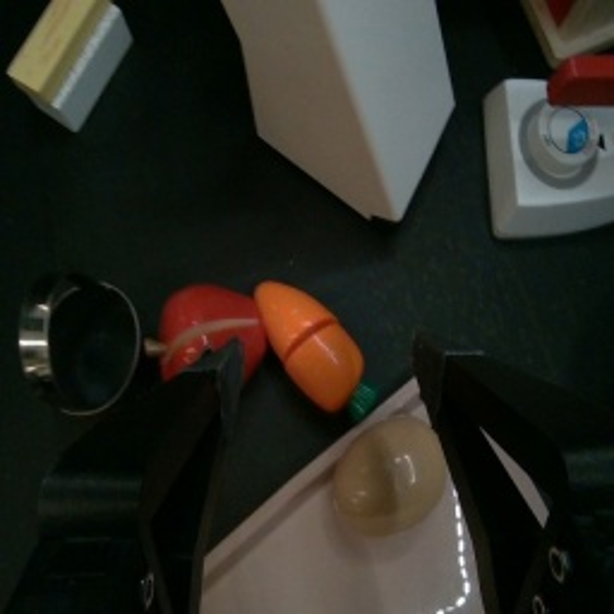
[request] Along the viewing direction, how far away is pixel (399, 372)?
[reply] 22.6cm.
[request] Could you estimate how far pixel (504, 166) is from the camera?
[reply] 23.1cm.
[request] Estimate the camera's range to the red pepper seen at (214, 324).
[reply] 20.3cm.
